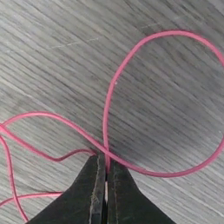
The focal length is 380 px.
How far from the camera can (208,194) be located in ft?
0.532

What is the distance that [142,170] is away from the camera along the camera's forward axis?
154 millimetres

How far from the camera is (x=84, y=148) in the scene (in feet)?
0.492

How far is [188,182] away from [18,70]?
0.083 metres

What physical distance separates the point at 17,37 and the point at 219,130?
3.15 inches

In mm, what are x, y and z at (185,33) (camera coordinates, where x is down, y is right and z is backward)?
(-25, 23, -120)

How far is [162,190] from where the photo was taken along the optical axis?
162mm

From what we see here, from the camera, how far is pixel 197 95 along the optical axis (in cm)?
13.3

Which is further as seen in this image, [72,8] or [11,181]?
[11,181]

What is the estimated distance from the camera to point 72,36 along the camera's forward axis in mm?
123

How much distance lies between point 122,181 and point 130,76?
0.123 feet

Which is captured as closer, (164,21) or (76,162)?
(164,21)

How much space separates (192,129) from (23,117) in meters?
0.064

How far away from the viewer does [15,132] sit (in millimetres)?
147

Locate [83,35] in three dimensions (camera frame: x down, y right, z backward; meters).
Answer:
(-0.025, -0.009, -0.122)

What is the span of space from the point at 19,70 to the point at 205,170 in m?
0.083

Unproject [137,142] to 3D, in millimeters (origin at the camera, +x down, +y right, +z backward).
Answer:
(12, 10, -147)

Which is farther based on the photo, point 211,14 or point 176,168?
point 176,168

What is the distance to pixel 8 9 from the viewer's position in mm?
118

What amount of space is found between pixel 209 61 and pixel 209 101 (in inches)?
0.63

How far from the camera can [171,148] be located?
0.486ft
